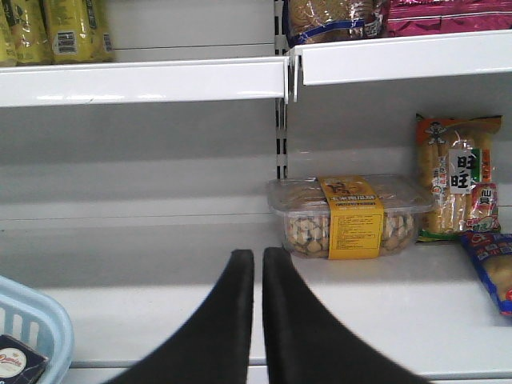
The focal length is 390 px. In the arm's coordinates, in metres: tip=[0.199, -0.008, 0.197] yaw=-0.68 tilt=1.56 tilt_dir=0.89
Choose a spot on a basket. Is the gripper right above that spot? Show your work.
Basket: pixel (36, 319)
Spot straight below the gripper: (256, 279)
Gap right in the image ≈ -0.206 m
Gap up in the image ≈ 0.192 m, ignoring height (the point only appears below the landing spot because of the viewpoint)
Image right, in the arm's axes = (cos(yaw), sin(yaw)) = (cos(-0.68), sin(-0.68)) = (0.778, -0.629)
Image up, in the arm's axes = (-sin(yaw), cos(yaw)) = (0.629, 0.778)
Move = gap right × image right + gap up × image up = -0.206 × (0.778, -0.629) + 0.192 × (0.629, 0.778) = (-0.039, 0.279) m
Goal = tip + move = (0.199, -0.008) + (-0.039, 0.279) = (0.160, 0.271) m
Length of the move = √((-0.039)² + 0.279²) = 0.282 m
Lined up (within 0.02 m)? 0.282 ≥ 0.02, so no
